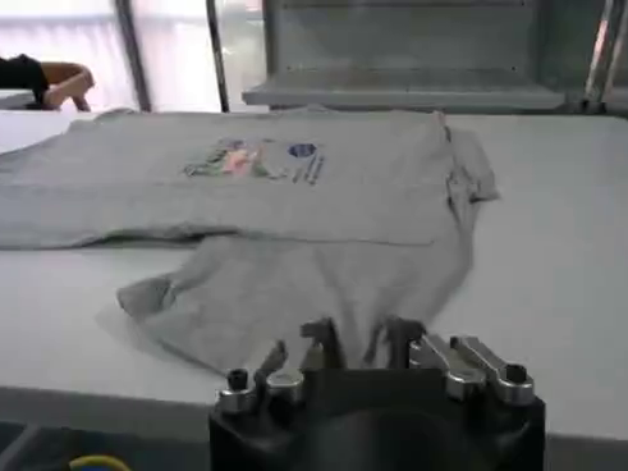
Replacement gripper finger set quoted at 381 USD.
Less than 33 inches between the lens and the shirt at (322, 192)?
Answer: Yes
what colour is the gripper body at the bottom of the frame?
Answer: The gripper body is black.
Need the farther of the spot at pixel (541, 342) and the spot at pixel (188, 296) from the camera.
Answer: spot at pixel (188, 296)
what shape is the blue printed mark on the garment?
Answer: It's roughly round, like an oval.
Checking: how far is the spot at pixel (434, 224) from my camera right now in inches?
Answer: 13
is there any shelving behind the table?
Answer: Yes, there's a shelf unit behind the table.
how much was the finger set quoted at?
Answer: It was quoted at 381 USD.
